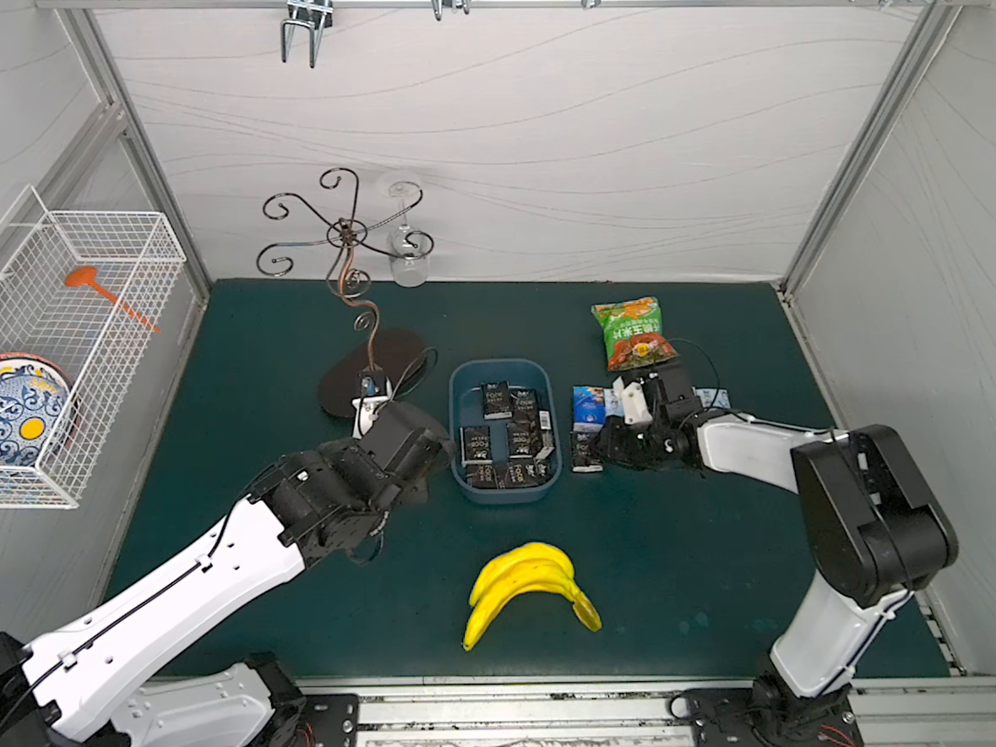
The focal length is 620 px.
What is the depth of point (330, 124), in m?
1.00
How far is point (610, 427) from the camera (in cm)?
89.0
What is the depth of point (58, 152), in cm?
84.5
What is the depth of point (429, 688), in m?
0.79
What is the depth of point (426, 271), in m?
1.01
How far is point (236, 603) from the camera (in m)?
0.47
